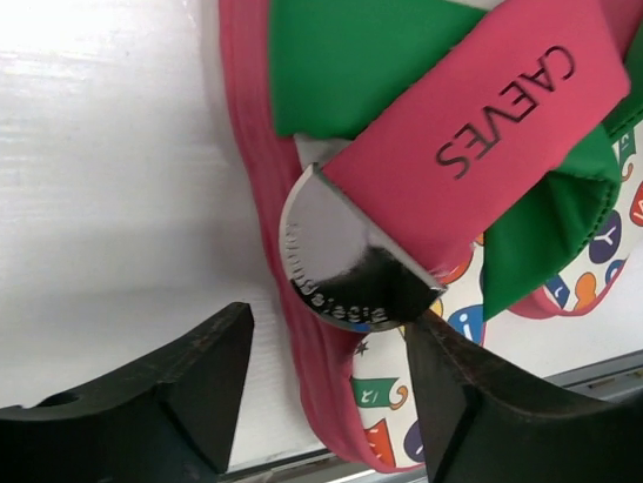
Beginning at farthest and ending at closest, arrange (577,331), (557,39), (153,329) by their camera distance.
(577,331)
(153,329)
(557,39)

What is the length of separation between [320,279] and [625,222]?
0.170 metres

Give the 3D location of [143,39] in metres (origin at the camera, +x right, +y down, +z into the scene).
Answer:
(-0.056, -0.064, 0.150)

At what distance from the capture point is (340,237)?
12.7 cm

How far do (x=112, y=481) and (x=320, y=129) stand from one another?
98 mm

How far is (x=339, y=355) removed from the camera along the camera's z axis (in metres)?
0.169

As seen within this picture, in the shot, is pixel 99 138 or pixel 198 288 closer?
pixel 99 138

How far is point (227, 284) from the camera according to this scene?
0.182 m

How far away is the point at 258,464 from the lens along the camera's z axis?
0.212 metres

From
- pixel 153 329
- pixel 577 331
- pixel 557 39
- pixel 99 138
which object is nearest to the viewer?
pixel 557 39

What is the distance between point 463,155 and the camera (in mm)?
119

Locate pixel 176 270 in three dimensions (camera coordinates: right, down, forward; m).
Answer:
(-0.053, 0.011, 0.173)

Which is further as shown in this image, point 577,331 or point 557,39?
point 577,331

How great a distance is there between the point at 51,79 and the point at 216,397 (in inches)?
4.24

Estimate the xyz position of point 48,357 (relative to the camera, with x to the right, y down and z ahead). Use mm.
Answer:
(-96, 41, 163)

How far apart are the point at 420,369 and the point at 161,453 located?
70 mm

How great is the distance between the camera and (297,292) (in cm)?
13.4

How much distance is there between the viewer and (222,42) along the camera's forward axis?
0.509ft

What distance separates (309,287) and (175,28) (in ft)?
0.310

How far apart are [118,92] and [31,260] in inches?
2.42

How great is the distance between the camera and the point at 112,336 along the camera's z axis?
0.558ft

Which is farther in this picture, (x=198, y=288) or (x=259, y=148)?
(x=198, y=288)

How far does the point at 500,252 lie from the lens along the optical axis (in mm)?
178
